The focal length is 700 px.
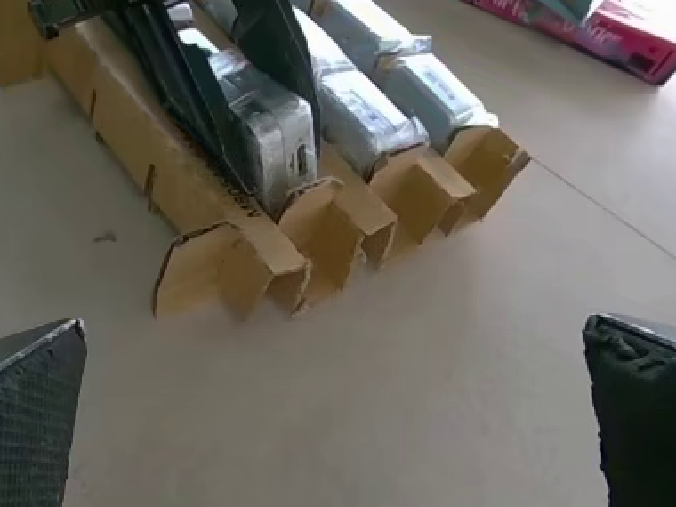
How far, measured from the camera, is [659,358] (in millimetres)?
85

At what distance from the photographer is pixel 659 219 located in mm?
386

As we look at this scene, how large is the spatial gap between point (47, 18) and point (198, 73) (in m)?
0.053

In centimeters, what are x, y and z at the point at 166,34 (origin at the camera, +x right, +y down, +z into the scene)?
(-5.8, -7.3, 23.5)

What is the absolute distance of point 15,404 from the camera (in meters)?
0.072

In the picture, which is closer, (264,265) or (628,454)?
(628,454)

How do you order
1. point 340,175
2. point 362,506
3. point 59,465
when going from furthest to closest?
point 340,175 → point 362,506 → point 59,465

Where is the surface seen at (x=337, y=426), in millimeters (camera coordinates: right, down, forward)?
(0, 60, 244)

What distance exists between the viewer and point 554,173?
1.261 feet

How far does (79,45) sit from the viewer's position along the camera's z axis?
272mm

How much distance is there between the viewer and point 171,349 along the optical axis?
0.241m

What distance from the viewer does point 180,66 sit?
236mm

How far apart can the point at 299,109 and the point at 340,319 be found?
83mm

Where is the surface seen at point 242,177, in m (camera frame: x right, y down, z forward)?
(-0.033, -0.027, 0.245)

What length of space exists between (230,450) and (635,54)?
0.375 m

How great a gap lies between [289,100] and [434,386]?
11.9 cm

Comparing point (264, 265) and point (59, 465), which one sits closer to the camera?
point (59, 465)

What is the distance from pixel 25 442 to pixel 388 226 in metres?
0.207

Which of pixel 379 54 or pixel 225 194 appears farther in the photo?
pixel 379 54

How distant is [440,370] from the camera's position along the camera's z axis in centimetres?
27.6

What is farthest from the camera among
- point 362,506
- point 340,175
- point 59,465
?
point 340,175

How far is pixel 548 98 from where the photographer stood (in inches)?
16.90

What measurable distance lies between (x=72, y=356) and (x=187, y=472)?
0.133 m
